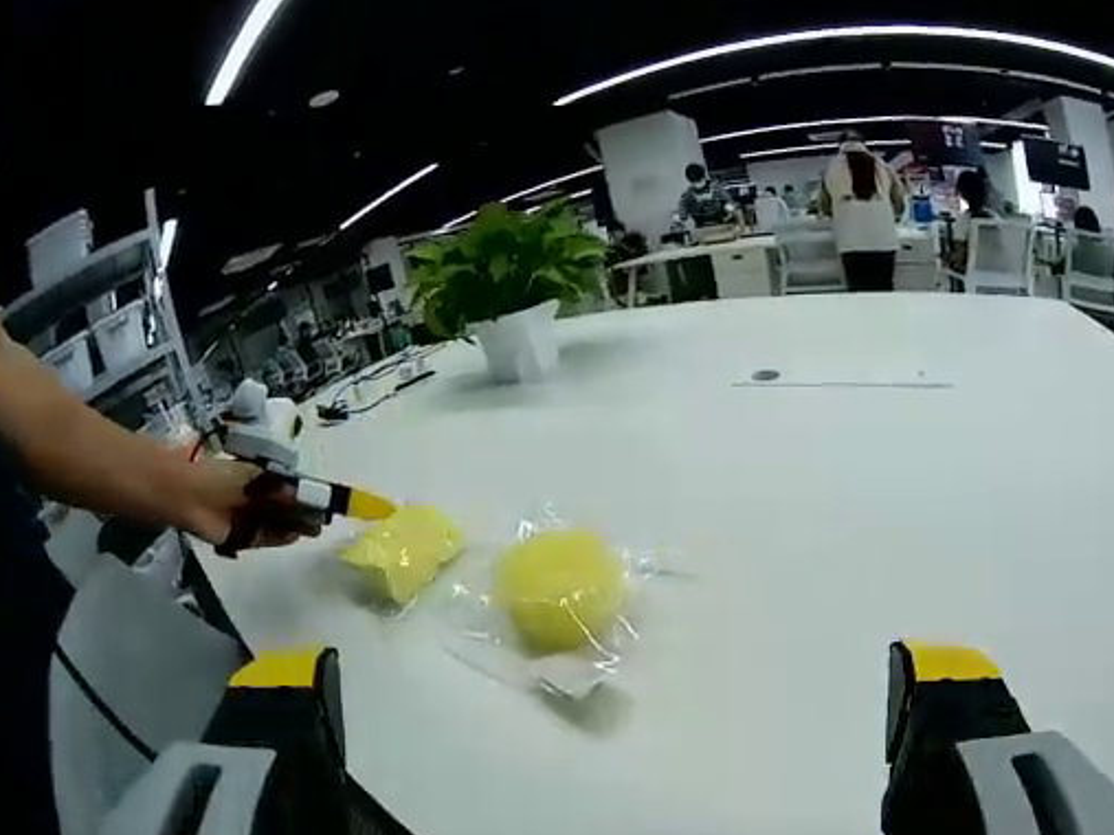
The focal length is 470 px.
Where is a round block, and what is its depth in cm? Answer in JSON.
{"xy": [559, 583], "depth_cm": 26.3}
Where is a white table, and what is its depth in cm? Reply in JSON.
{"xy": [965, 480], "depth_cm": 29.6}
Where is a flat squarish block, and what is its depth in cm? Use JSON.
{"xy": [405, 552], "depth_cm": 33.4}
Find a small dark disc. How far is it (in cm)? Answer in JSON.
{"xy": [763, 376], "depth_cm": 58.9}
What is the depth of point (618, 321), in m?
1.125
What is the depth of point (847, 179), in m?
2.048
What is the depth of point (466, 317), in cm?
77.2
